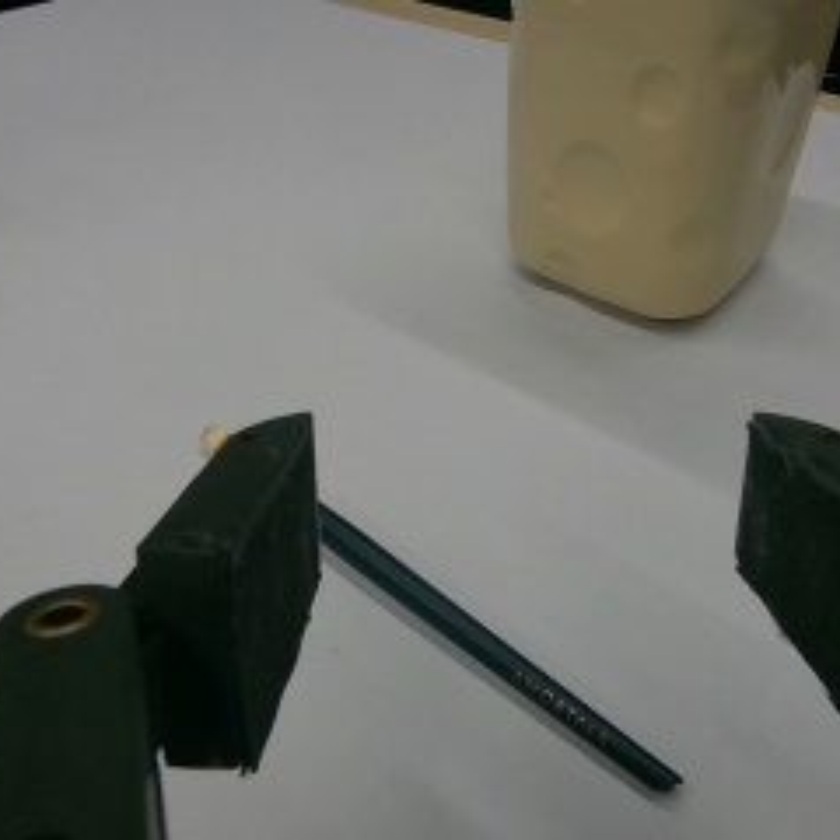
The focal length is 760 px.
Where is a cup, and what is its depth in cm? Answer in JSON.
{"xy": [659, 148], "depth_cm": 21.2}
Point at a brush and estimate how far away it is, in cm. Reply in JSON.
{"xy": [495, 652], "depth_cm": 16.5}
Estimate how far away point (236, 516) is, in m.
0.074
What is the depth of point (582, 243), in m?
0.249
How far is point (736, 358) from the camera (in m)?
0.246
